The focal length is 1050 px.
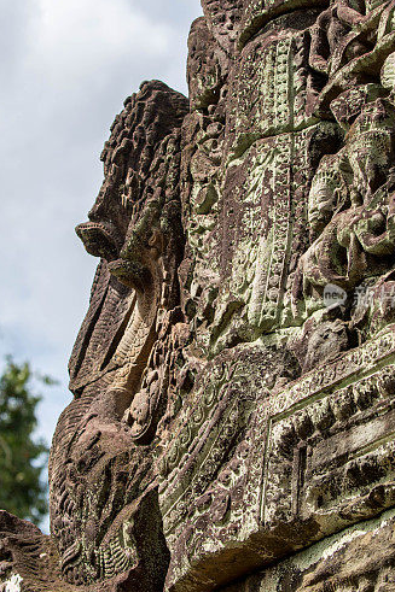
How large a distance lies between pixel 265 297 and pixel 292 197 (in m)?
0.34

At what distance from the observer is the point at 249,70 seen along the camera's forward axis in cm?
355

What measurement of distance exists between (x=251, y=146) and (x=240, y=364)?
0.81 meters

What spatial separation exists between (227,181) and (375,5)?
0.75 metres

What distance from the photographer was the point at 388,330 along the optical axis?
2.51 metres

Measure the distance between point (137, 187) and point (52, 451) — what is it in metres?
1.03

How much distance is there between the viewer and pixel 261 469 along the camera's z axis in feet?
8.97

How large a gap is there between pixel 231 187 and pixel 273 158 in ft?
0.71

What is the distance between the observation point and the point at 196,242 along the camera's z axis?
3.61 meters

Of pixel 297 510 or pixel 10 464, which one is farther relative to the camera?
pixel 10 464

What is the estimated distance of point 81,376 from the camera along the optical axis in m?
4.11

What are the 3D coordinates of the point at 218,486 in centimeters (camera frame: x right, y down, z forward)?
(6, 53, 290)

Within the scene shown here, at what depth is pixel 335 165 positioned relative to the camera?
307 cm

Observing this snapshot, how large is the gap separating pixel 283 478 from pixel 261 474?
0.09 meters

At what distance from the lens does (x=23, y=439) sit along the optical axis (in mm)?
11069

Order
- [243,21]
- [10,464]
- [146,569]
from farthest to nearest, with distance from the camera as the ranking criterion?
[10,464], [243,21], [146,569]

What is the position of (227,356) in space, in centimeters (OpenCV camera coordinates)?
(9, 18, 311)

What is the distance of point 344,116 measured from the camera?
308 cm

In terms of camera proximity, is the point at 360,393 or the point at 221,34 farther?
the point at 221,34

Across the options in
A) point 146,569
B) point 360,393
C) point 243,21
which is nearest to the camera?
point 360,393

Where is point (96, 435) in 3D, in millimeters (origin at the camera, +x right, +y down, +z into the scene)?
(-350, 483, 3604)

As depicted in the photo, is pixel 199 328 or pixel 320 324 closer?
pixel 320 324

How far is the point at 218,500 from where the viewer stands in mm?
2848
